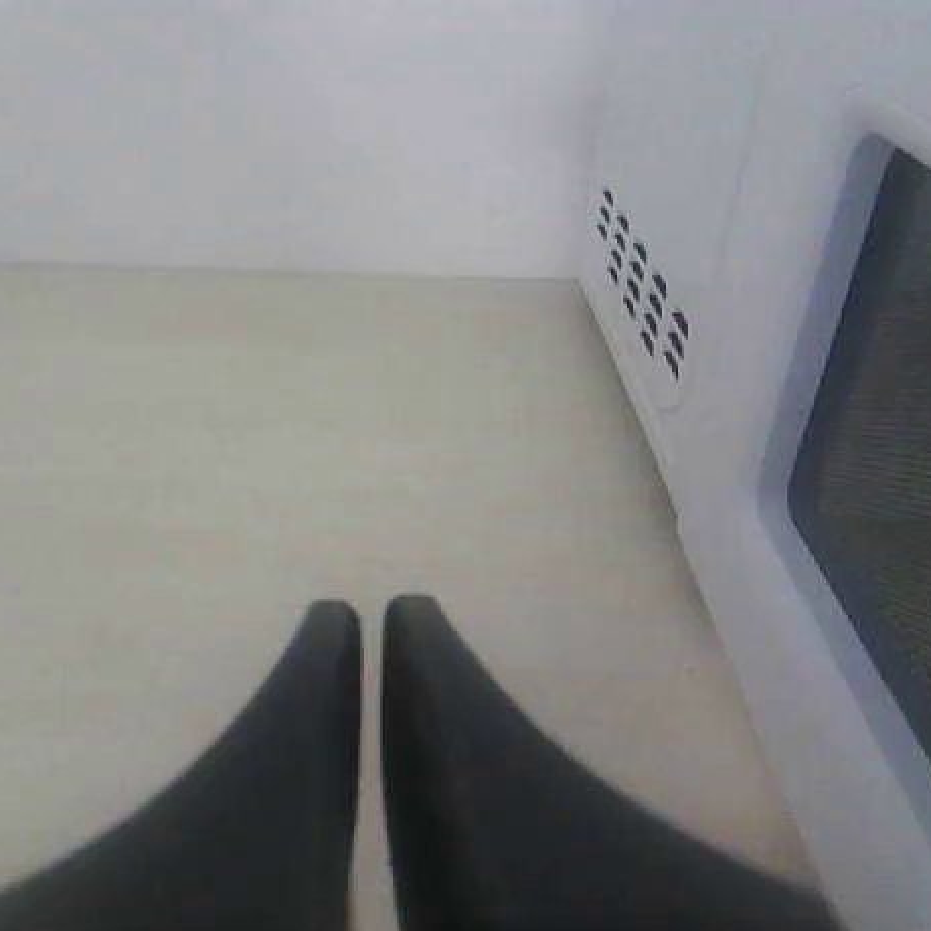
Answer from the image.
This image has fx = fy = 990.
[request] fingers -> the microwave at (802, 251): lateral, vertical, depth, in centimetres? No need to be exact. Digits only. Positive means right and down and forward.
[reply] [13, -2, 20]
